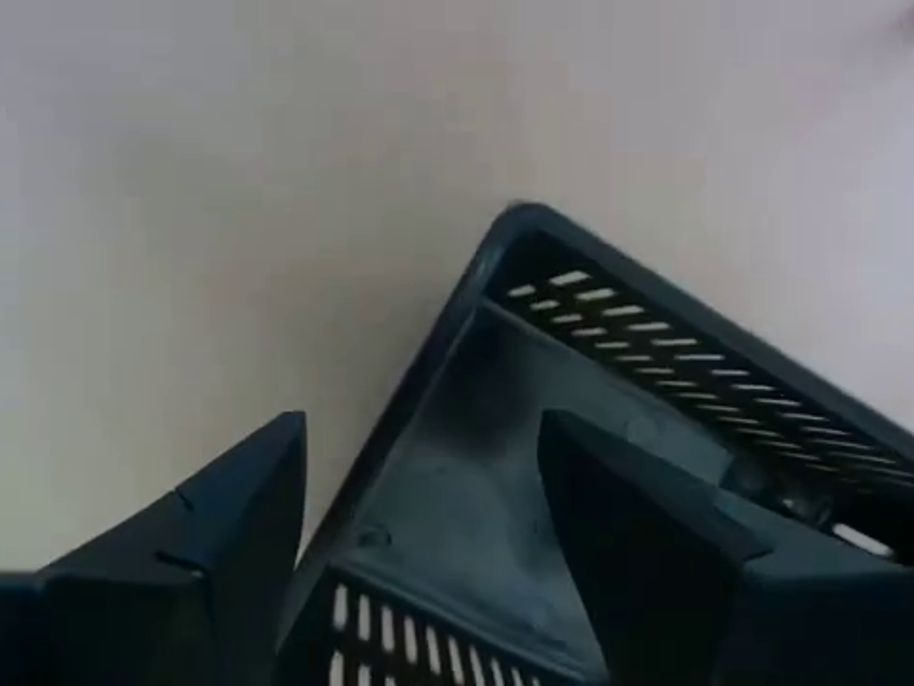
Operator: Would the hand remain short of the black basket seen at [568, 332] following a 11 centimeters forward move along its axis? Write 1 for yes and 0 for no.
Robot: 0
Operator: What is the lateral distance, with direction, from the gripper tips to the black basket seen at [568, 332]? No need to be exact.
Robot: right by 4 centimeters
